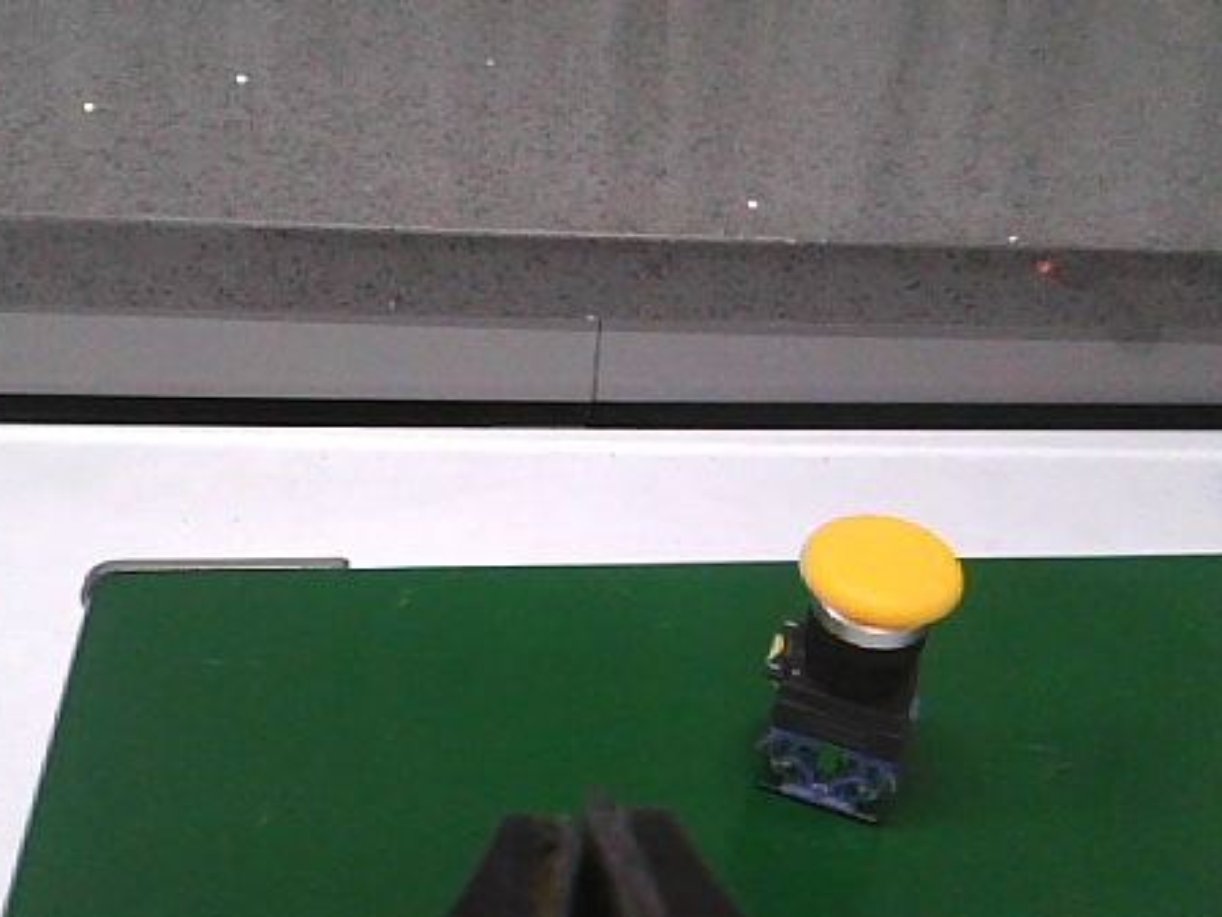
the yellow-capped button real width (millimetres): 38
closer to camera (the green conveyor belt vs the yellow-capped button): yellow-capped button
